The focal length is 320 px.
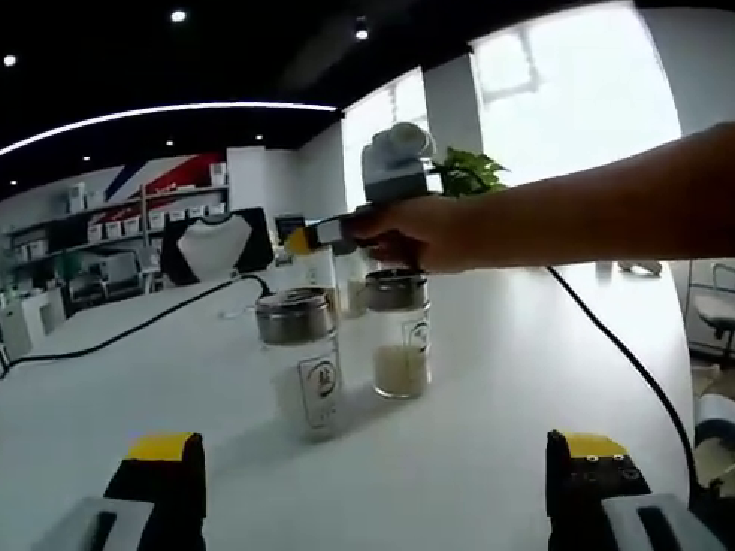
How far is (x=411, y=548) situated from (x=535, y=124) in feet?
8.865

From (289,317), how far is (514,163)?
8.692 ft

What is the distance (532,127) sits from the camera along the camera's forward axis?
2069mm

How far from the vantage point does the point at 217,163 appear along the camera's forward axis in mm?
4438

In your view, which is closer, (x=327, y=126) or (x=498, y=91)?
(x=498, y=91)

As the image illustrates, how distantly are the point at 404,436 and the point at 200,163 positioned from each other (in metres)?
5.447

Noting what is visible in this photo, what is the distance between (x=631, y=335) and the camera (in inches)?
9.90

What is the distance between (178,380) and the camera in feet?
0.846

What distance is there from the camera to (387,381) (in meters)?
0.214

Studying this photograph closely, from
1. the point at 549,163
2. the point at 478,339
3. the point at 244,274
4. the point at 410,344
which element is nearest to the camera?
the point at 410,344

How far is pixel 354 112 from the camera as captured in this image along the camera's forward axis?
3945 mm

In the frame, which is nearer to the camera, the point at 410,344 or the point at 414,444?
the point at 414,444

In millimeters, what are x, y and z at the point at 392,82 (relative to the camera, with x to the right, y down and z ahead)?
(269, -2291, 3216)

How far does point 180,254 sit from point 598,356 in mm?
1267

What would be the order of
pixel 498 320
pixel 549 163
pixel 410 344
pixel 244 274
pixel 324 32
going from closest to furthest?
pixel 410 344 < pixel 498 320 < pixel 244 274 < pixel 549 163 < pixel 324 32

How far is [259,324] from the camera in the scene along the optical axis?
16.3cm

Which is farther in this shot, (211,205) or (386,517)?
(211,205)

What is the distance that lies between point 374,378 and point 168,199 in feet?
16.795

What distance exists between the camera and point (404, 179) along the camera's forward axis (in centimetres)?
27.6

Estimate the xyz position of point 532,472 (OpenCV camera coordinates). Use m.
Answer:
(0.083, 0.098, 0.119)

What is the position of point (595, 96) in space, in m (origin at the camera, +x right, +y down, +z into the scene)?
(1.619, -1.350, 1.550)

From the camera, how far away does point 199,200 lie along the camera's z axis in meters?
4.368

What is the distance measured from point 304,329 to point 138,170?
547.3cm
